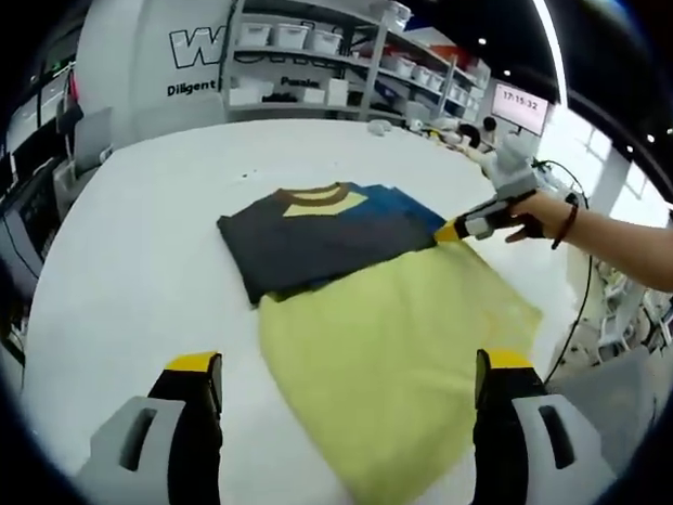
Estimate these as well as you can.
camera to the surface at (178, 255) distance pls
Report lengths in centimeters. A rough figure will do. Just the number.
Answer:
24
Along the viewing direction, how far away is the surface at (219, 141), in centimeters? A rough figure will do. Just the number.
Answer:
59
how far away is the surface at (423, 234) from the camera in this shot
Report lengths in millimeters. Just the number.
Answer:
357
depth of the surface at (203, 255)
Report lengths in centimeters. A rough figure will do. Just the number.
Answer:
25
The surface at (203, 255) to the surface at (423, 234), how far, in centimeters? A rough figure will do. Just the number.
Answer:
33
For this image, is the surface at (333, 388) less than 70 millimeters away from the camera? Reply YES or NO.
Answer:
NO
